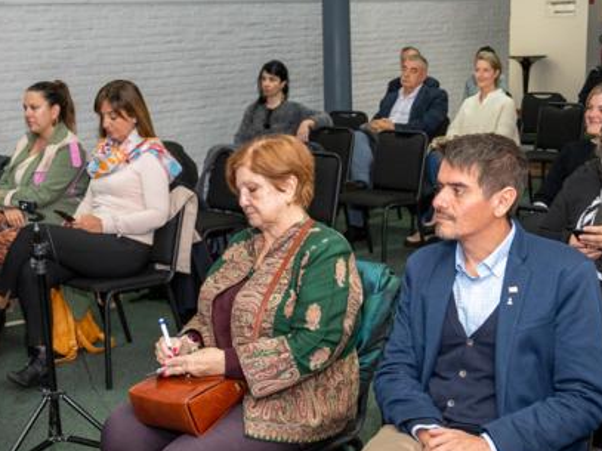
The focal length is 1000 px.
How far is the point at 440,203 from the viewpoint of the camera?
2285mm

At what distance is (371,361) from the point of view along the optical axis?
106 inches

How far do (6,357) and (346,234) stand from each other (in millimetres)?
2822

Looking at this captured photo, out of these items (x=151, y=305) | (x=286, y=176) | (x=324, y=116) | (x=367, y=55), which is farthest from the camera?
(x=367, y=55)

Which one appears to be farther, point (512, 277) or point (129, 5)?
point (129, 5)

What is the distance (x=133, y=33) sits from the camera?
8.24 m

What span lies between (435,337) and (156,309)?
138 inches

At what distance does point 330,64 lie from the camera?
29.5ft

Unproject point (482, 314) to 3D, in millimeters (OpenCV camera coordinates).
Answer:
(423, 208, 2312)

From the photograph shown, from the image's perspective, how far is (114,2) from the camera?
8.08m

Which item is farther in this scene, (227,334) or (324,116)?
(324,116)

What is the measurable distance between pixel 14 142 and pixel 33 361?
3329 mm

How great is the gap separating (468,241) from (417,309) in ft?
0.69

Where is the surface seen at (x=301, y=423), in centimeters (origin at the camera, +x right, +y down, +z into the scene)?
(0, 50, 248)

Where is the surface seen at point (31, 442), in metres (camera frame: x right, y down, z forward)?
(-1.06, 0.85, 3.84)

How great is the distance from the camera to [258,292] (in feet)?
8.45

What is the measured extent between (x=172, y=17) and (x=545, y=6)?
808 centimetres

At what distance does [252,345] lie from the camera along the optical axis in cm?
249

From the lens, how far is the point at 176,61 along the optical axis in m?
8.63

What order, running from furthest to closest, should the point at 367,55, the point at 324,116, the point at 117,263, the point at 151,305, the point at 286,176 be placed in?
the point at 367,55
the point at 324,116
the point at 151,305
the point at 117,263
the point at 286,176

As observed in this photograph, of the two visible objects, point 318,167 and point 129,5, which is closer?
point 318,167

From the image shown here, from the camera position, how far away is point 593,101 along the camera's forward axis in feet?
13.8

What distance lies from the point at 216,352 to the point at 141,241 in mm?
1969
